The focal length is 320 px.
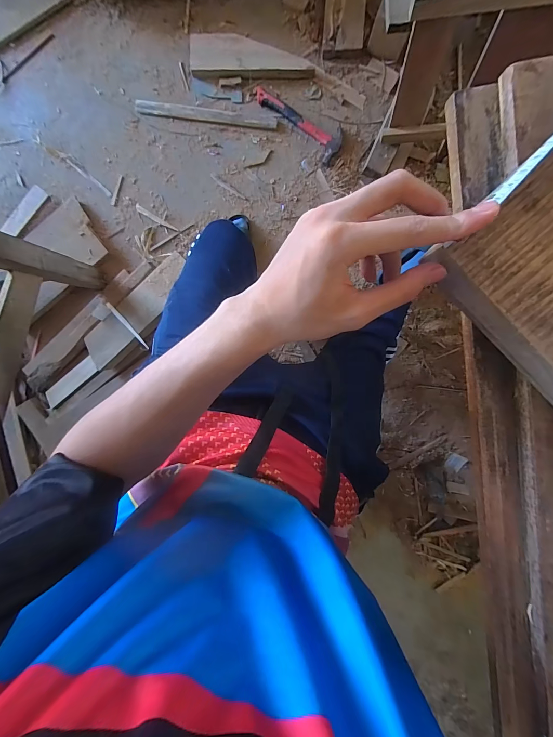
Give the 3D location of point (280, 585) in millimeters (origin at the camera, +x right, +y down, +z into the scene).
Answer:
(3, 175, 254)

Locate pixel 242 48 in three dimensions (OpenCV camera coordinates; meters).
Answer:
(-0.116, -1.105, 1.087)

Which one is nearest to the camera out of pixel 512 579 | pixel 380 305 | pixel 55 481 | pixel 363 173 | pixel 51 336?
pixel 380 305

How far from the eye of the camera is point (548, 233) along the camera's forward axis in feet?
0.65

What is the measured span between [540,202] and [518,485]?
225 millimetres

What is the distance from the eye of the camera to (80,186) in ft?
3.75

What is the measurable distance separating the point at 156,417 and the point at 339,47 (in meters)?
1.42

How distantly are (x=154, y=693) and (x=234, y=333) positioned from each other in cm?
20.4

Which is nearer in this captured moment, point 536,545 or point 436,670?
point 536,545

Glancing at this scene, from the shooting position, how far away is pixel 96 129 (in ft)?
3.72

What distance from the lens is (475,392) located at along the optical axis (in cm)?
27.1

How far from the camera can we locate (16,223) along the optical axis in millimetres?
1103

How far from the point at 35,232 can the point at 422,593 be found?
192.0 centimetres

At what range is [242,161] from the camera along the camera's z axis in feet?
3.65

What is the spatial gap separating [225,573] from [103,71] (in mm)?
1615

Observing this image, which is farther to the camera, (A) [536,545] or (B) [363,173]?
(B) [363,173]

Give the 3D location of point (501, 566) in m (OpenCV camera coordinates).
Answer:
(0.204, 0.180, 0.286)

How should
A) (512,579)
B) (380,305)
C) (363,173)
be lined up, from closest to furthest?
(380,305)
(512,579)
(363,173)

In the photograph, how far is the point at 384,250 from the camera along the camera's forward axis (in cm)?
18.4

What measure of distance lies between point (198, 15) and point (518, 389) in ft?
5.11

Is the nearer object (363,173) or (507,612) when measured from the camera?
(507,612)

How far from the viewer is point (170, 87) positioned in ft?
3.67

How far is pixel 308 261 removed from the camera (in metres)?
0.19
